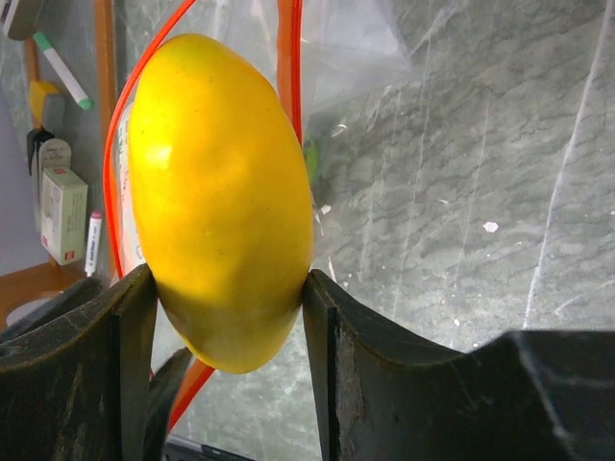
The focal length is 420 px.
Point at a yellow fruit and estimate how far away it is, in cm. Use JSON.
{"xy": [219, 180], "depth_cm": 9.9}
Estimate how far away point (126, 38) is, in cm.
42.3
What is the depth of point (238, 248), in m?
0.106
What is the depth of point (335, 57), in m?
0.283
